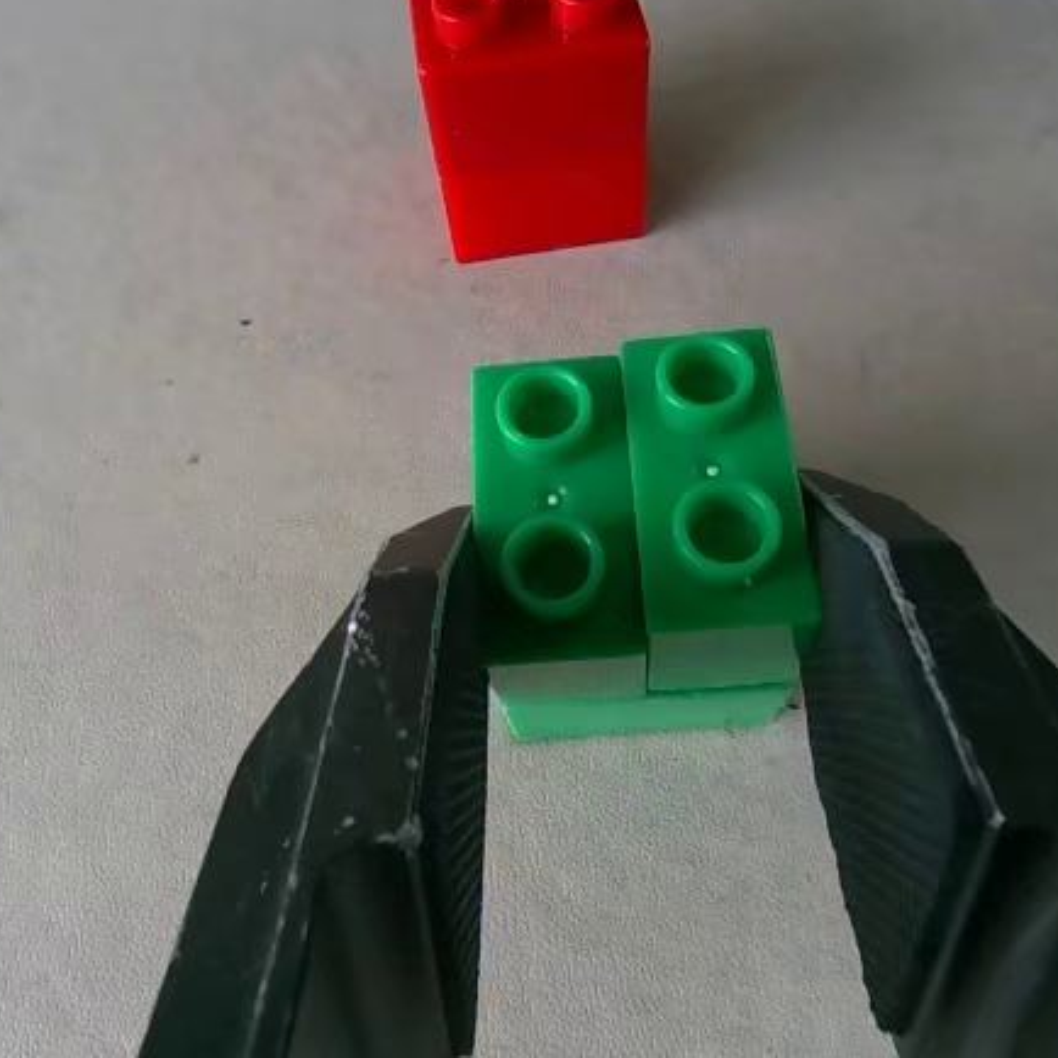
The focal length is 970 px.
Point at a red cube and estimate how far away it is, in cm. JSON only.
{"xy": [530, 28], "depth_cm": 12.8}
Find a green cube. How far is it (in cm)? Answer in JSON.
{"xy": [730, 593], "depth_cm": 9.2}
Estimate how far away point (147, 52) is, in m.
0.189
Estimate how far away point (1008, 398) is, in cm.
13.5
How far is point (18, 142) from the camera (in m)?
0.178
